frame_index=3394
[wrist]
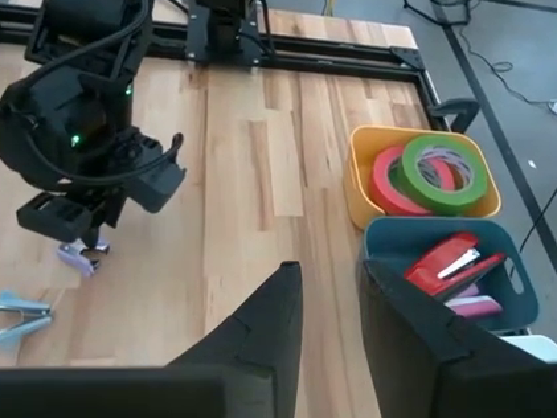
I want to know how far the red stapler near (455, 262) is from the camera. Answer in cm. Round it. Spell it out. fifty-one centimetres
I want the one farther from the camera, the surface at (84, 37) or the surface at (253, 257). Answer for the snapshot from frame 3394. the surface at (253, 257)
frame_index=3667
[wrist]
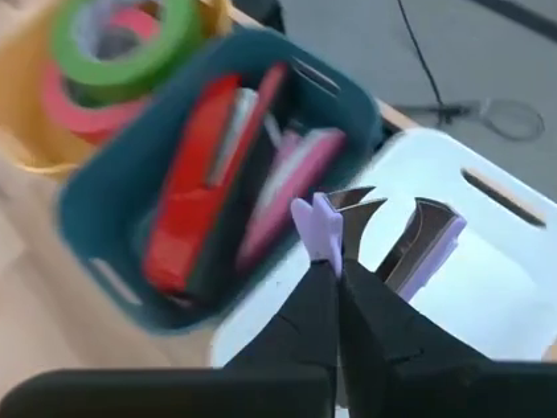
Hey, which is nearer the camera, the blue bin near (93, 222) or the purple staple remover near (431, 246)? the purple staple remover
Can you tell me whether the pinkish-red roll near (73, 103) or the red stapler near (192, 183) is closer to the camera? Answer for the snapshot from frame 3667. the red stapler
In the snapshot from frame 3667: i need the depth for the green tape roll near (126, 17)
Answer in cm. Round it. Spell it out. thirty-six centimetres
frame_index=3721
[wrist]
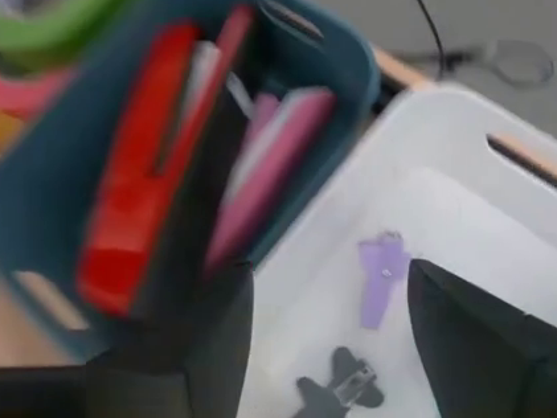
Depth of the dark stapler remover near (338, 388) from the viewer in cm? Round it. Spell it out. twenty-four centimetres
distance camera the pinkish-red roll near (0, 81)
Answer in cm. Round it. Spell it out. twenty-eight centimetres
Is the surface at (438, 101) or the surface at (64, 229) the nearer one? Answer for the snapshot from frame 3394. the surface at (64, 229)
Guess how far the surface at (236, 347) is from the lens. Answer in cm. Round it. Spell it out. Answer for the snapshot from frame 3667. twenty-four centimetres
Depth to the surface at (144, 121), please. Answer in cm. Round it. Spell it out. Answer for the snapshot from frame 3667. thirty-one centimetres
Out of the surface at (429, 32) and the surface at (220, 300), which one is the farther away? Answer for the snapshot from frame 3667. the surface at (429, 32)
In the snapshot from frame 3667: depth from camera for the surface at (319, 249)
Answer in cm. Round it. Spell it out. twelve centimetres
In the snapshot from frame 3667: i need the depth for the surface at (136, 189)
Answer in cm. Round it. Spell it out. thirty-four centimetres
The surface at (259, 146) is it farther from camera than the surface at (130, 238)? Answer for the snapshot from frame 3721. yes
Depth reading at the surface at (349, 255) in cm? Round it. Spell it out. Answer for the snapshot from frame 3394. fifty-eight centimetres
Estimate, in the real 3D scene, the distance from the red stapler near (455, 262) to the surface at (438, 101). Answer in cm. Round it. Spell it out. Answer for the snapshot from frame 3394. thirty-eight centimetres
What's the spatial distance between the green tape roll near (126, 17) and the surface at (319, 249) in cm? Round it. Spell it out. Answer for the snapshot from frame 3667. thirty-three centimetres
